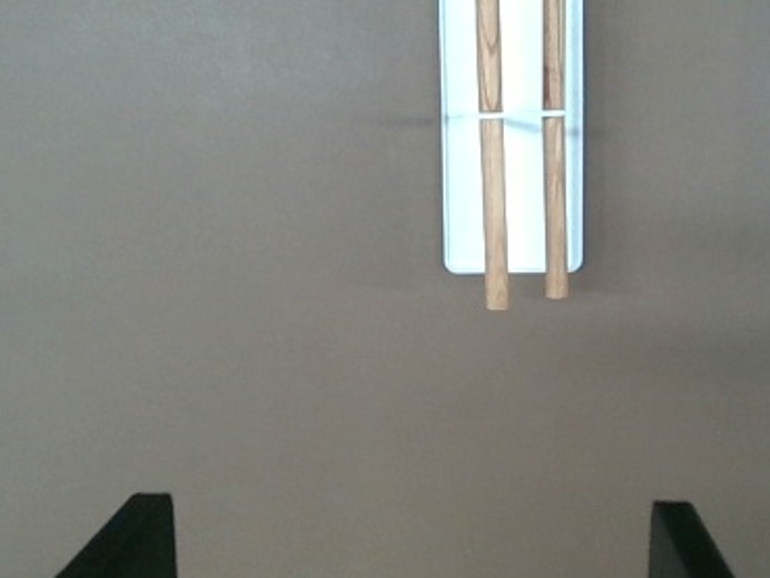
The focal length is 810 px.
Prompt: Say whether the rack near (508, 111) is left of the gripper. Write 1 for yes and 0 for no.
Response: 0

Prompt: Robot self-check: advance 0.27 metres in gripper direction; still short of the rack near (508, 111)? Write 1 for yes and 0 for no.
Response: 1

